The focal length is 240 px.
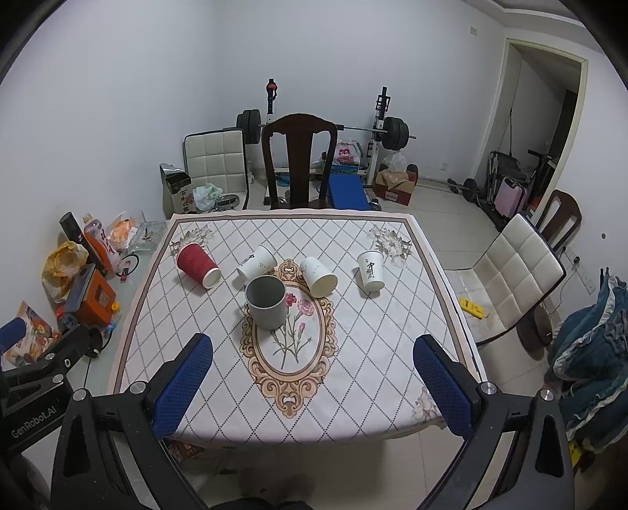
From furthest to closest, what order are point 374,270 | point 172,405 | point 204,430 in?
point 374,270 → point 204,430 → point 172,405

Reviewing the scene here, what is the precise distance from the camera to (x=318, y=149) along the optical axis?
7.715 feet

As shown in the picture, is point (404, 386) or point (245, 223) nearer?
point (404, 386)

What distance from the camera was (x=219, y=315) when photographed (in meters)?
0.559

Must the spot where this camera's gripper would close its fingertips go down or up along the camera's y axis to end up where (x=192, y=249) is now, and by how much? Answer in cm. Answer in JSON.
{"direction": "up", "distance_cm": 8.2}

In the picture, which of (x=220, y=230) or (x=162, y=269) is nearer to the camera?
(x=162, y=269)

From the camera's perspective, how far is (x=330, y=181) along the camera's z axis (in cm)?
197.1

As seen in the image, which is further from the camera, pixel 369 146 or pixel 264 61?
pixel 369 146

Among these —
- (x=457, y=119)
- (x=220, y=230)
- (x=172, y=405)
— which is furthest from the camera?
(x=457, y=119)

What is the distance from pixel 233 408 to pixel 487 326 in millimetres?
1087

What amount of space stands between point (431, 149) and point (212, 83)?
2481mm

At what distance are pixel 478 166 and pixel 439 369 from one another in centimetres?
351.6

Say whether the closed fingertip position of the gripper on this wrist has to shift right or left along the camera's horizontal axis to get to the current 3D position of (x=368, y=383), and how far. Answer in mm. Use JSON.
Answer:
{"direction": "right", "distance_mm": 119}

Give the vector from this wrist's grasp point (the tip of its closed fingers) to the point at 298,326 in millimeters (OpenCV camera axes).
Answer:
(-33, 104, 425)

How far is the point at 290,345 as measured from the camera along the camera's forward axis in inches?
20.48

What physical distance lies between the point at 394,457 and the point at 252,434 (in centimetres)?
94.8

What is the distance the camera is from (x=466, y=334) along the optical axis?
0.541m

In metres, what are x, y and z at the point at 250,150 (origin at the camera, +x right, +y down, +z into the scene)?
(-0.613, -1.160, 2.165)

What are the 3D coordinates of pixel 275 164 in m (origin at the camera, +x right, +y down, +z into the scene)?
(-0.399, -1.110, 2.450)

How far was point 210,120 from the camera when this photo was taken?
5.543ft

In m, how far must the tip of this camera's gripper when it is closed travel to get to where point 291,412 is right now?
0.386

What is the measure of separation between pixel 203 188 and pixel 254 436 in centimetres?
136.4

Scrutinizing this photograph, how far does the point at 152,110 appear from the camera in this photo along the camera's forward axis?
0.842 metres

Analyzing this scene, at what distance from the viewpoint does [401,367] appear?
49.0cm

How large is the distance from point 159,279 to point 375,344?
0.620m

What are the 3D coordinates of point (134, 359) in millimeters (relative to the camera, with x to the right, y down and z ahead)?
(-439, 231, 446)

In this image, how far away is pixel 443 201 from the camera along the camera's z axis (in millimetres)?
2512
